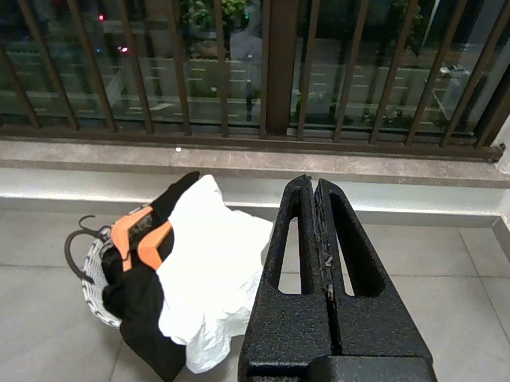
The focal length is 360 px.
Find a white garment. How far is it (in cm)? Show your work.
Pixel: (209, 272)
Opposite edges: (186, 366), (224, 205)
Size in the image = √((224 − 186)² + (366 − 205)²) = 165 px
Actual size ≈ 37.5 cm
Depth = focal length × actual size ÷ size in the image = 360 × 37.5 ÷ 165 = 81.8 cm
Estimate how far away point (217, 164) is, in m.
1.189
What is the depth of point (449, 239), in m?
1.375
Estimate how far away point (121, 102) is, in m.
1.150
